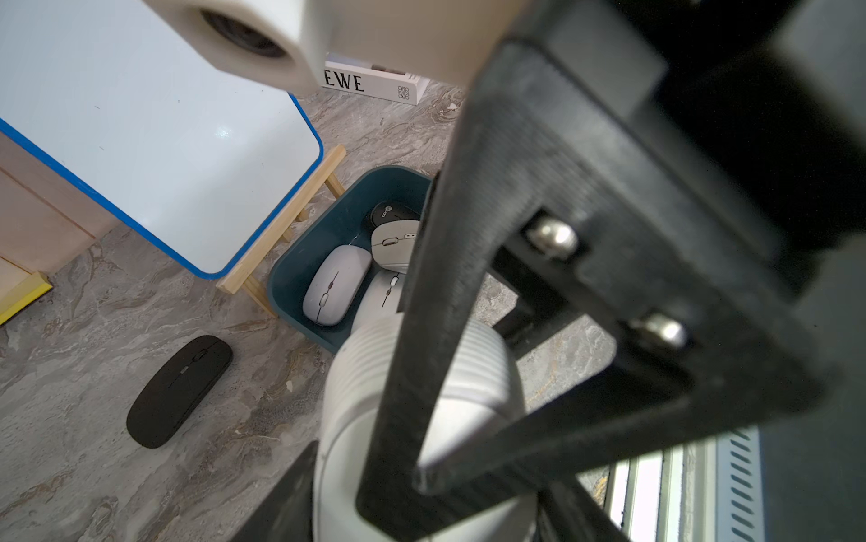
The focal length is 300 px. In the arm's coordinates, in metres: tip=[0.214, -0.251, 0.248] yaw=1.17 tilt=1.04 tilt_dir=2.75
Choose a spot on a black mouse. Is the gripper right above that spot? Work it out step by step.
Black mouse: at (181, 382)
Going straight down, the gripper lands at: (426, 447)
Offset right in the image ≈ -0.257 m
Offset up in the image ≈ 0.074 m
Image right, in the arm's axes = (cos(yaw), sin(yaw)) = (cos(1.17), sin(1.17)) = (0.390, 0.921)
Image up, in the arm's axes = (-sin(yaw), cos(yaw)) = (-0.921, 0.390)
Move = offset right × image right + offset up × image up = -0.257 × (0.390, 0.921) + 0.074 × (-0.921, 0.390) = (-0.168, -0.208) m
Goal = tip + move = (0.214, -0.251) + (-0.168, -0.208) = (0.046, -0.459) m
Distance to move = √((-0.168)² + (-0.208)²) = 0.267 m
Lined up (within 0.02 m)? 0.267 ≥ 0.02, so no
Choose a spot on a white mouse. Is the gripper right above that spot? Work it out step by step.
White mouse: at (338, 279)
Going straight down, the gripper lands at: (426, 447)
Offset right in the image ≈ -0.108 m
Offset up in the image ≈ 0.186 m
Image right, in the arm's axes = (cos(yaw), sin(yaw)) = (cos(1.17), sin(1.17)) = (0.390, 0.921)
Image up, in the arm's axes = (-sin(yaw), cos(yaw)) = (-0.921, 0.390)
Move = offset right × image right + offset up × image up = -0.108 × (0.390, 0.921) + 0.186 × (-0.921, 0.390) = (-0.213, -0.027) m
Goal = tip + move = (0.214, -0.251) + (-0.213, -0.027) = (0.001, -0.278) m
Distance to move = √((-0.213)² + (-0.027)²) = 0.215 m
Lined up (within 0.02 m)? 0.215 ≥ 0.02, so no
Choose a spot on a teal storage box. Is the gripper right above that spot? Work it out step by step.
Teal storage box: at (395, 183)
Going straight down, the gripper lands at: (426, 447)
Offset right in the image ≈ -0.046 m
Offset up in the image ≈ 0.324 m
Image right, in the arm's axes = (cos(yaw), sin(yaw)) = (cos(1.17), sin(1.17)) = (0.390, 0.921)
Image up, in the arm's axes = (-sin(yaw), cos(yaw)) = (-0.921, 0.390)
Move = offset right × image right + offset up × image up = -0.046 × (0.390, 0.921) + 0.324 × (-0.921, 0.390) = (-0.316, 0.084) m
Goal = tip + move = (0.214, -0.251) + (-0.316, 0.084) = (-0.102, -0.167) m
Distance to move = √((-0.316)² + 0.084²) = 0.327 m
Lined up (within 0.02 m)? 0.327 ≥ 0.02, so no
